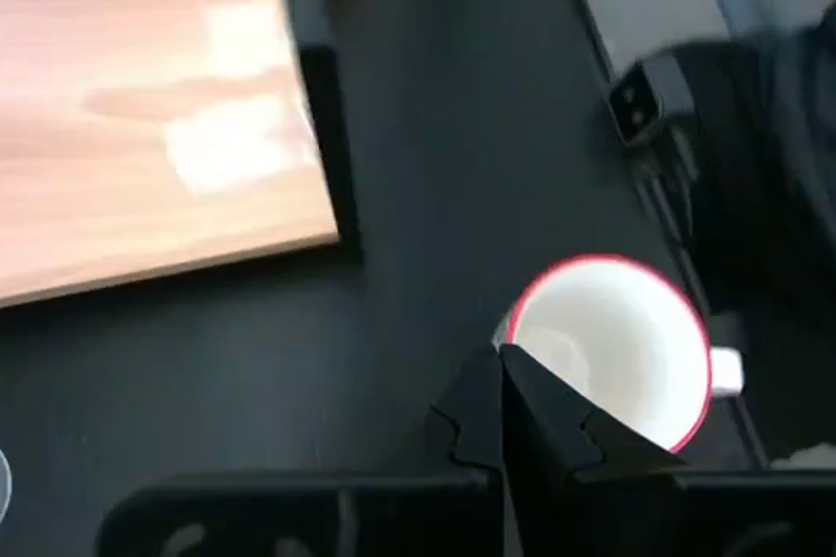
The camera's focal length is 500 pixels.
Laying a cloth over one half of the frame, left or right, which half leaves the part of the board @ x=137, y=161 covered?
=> Left
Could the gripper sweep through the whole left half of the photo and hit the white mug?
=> No
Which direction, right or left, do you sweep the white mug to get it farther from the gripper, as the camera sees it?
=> Right
